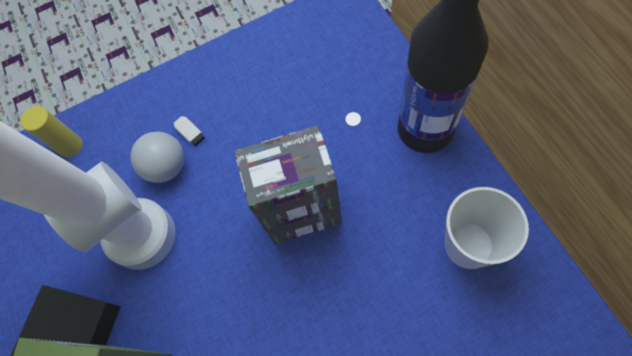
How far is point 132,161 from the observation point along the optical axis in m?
0.610

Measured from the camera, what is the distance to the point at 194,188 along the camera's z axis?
648 mm

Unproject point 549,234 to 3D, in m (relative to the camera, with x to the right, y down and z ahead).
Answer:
(0.283, 0.069, 0.585)

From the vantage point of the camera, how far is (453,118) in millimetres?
558

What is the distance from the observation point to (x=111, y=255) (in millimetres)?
586

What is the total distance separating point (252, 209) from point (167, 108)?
30.0 cm

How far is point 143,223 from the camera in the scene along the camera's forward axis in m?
0.570

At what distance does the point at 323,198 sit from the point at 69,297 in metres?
0.328

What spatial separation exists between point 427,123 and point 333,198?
0.148 meters

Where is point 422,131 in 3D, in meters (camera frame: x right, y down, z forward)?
(0.130, -0.057, 0.583)

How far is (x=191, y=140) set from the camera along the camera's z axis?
0.665 meters

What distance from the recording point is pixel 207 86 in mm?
706

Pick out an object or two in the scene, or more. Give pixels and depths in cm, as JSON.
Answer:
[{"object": "cylinder", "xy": [51, 131], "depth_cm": 62.2}, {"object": "box", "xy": [290, 184], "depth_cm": 47.1}, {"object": "coin", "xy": [353, 119], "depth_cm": 66.3}, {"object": "cup", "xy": [484, 228], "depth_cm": 58.5}]

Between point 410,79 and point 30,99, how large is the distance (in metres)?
1.720

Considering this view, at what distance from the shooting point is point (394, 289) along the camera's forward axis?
577 millimetres

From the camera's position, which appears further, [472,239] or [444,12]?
[472,239]

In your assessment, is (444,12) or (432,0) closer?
(444,12)

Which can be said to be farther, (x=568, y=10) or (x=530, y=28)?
(x=530, y=28)
